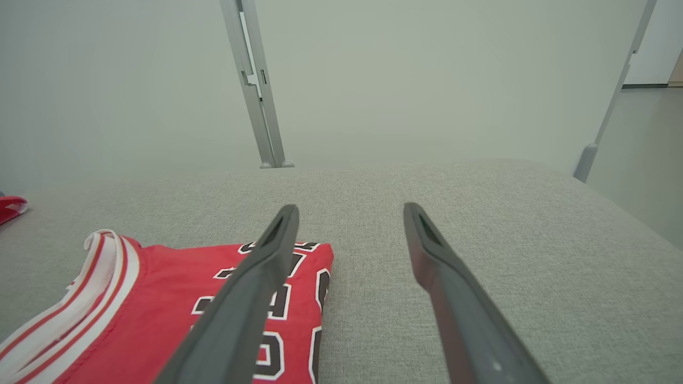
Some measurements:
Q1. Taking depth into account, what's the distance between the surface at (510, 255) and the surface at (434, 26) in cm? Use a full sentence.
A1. The actual distance between the surface at (510, 255) and the surface at (434, 26) is close to 59.8 centimeters.

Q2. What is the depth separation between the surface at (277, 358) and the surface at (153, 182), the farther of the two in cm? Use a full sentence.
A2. From the camera, the surface at (153, 182) is more distant than the surface at (277, 358) by 30.1 centimeters.

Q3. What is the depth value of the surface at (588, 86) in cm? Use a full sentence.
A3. The range from the camera to the surface at (588, 86) is 68.9 centimeters.

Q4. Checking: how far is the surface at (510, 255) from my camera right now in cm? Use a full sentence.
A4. The estimated depth of the surface at (510, 255) from the camera is 25.0 centimeters.

